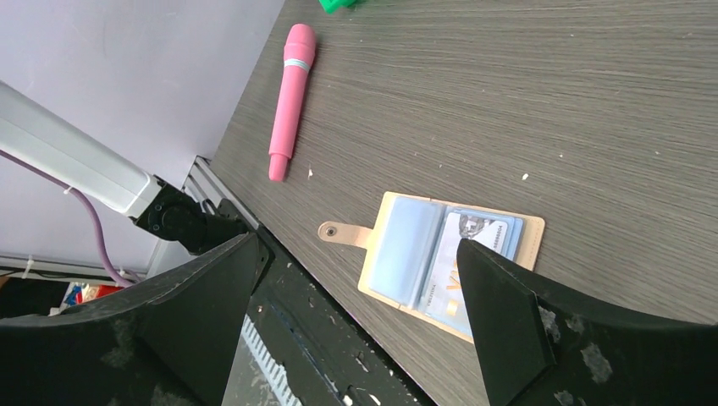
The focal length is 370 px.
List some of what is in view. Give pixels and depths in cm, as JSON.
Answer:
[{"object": "card holder", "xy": [398, 254], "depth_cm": 33.5}, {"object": "credit card", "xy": [444, 271], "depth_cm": 30.0}]

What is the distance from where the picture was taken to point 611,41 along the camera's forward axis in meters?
0.267

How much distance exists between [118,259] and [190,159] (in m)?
0.249

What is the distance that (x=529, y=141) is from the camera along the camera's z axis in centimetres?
29.0

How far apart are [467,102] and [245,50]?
550 millimetres

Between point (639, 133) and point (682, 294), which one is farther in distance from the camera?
point (639, 133)

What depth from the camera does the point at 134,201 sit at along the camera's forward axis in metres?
0.424

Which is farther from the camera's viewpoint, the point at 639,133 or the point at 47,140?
the point at 47,140

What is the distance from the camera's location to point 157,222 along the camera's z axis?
0.439 meters

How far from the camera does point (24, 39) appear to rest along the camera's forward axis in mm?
540

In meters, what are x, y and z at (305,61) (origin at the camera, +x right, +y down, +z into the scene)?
(-0.081, -0.207, 0.526)

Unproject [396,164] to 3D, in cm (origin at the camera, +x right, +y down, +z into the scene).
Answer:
(3.7, -4.2, 38.0)

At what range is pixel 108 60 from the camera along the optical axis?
60.7 cm

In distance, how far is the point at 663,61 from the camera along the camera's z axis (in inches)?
9.52

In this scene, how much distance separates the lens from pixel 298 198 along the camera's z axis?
484 millimetres

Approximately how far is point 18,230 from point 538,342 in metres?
0.834

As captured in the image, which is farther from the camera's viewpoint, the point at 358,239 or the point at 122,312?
the point at 358,239

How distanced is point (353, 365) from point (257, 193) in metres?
0.311
